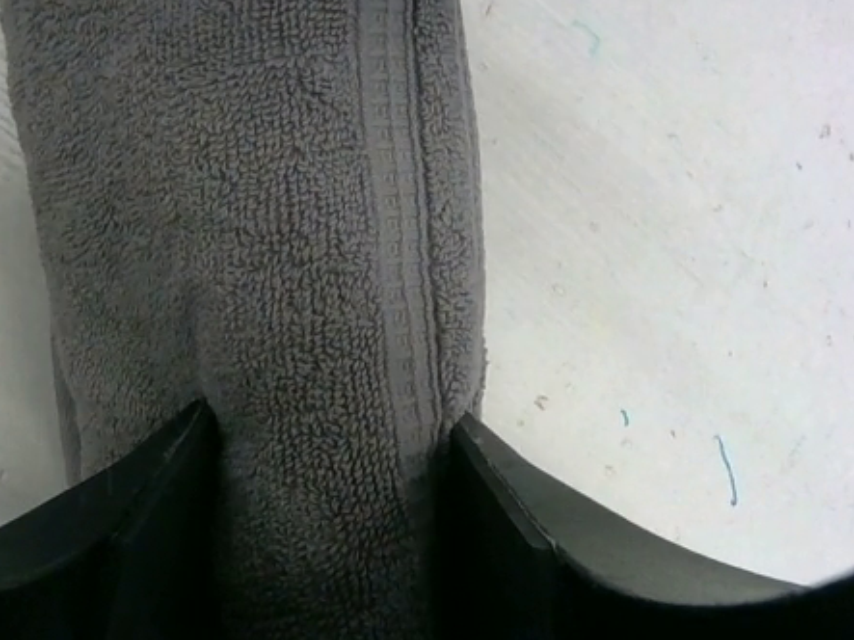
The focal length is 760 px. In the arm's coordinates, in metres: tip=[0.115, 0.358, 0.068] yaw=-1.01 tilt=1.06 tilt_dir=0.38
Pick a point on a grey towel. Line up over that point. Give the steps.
Grey towel: pixel (243, 103)
Spot straight below the gripper: (326, 423)
Offset right in the picture ≈ -0.022 m
Offset up in the picture ≈ 0.053 m
Picture right, in the arm's axes = (cos(yaw), sin(yaw)) = (cos(-1.01), sin(-1.01)) = (0.532, -0.847)
Picture up, in the arm's axes = (-sin(yaw), cos(yaw)) = (0.847, 0.532)
Move = offset right × picture right + offset up × picture up = -0.022 × (0.532, -0.847) + 0.053 × (0.847, 0.532) = (0.033, 0.047) m
Goal = tip + move = (0.115, 0.358) + (0.033, 0.047) = (0.148, 0.405) m
Distance to move = √(0.033² + 0.047²) = 0.057 m
Already lined up (within 0.02 m)? 0.057 ≥ 0.02, so no
